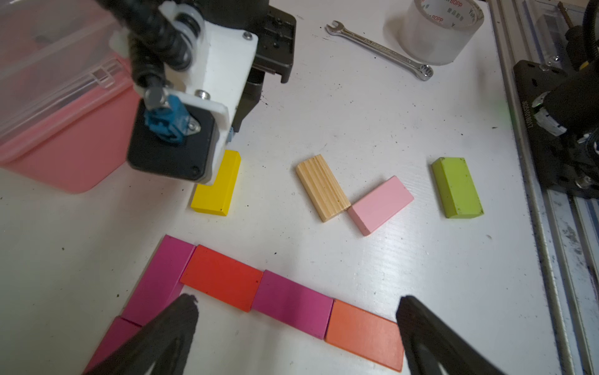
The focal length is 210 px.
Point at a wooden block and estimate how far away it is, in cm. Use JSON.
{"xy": [322, 187], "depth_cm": 20.2}
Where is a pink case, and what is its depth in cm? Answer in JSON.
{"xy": [65, 146], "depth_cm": 15.9}
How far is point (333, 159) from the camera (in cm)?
23.0
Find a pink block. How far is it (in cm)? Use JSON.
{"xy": [381, 205], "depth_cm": 19.8}
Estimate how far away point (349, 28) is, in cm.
31.6
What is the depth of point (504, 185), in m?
0.23
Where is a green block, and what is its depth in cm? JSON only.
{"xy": [457, 187], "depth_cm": 21.2}
